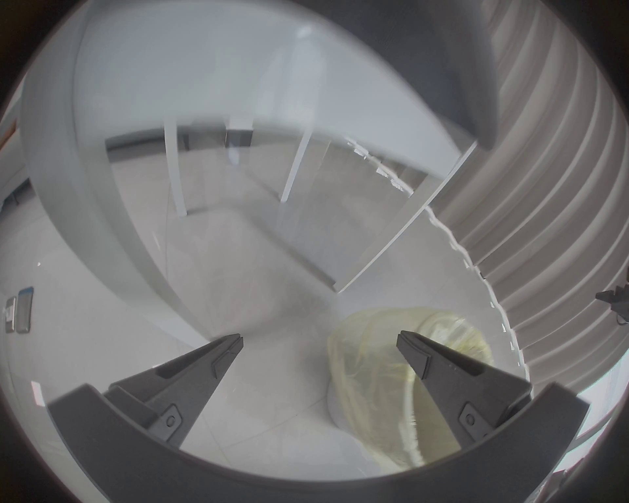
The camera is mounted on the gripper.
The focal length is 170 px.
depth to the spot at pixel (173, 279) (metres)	0.40
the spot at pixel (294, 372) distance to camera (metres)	0.37
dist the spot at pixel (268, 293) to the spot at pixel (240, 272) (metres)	0.11
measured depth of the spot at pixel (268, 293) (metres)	0.50
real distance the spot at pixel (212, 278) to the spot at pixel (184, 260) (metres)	0.12
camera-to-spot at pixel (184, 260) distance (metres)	0.45
